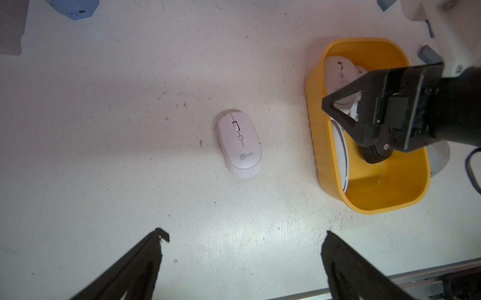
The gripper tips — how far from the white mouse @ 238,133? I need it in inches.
approximately 7 inches
